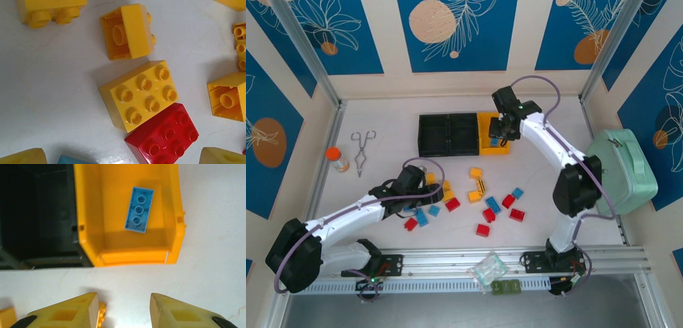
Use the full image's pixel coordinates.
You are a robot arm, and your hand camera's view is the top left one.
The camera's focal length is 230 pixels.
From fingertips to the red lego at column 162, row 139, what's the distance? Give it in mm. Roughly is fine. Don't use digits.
Seventy-six millimetres.
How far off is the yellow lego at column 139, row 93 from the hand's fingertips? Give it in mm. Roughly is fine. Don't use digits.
Sixty-four millimetres.
